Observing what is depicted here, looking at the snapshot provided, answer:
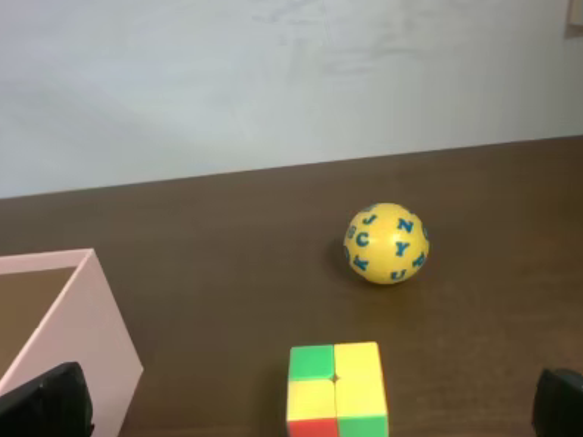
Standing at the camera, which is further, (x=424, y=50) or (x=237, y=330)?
(x=424, y=50)

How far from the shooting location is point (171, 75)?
0.574 meters

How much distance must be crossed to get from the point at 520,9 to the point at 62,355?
1.865 ft

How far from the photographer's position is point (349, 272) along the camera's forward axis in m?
0.411

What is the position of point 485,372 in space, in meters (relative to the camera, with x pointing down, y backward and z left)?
(0.099, -0.300, -0.125)

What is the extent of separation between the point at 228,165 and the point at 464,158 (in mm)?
302

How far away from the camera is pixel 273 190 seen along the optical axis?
1.875 feet

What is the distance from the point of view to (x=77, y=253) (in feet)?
0.947

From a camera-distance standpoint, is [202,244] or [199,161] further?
[199,161]

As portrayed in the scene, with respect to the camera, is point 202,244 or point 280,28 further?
point 280,28

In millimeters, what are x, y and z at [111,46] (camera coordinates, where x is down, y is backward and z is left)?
(-198, -557, 206)

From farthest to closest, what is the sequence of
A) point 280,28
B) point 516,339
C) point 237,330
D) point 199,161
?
point 199,161, point 280,28, point 237,330, point 516,339

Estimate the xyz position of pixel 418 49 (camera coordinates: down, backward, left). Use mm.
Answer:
(-201, -557, -152)

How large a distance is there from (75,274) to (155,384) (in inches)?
4.17

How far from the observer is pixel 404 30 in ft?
1.789

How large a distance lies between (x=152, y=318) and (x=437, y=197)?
31.1cm

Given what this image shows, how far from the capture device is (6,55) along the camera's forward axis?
563 mm

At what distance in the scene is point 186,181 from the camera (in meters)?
0.629

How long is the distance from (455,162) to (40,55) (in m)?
0.508

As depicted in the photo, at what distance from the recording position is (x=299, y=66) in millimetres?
568

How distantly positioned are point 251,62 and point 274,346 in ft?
1.162

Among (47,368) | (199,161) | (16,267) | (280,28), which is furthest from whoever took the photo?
(199,161)

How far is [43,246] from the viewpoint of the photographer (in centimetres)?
52.1
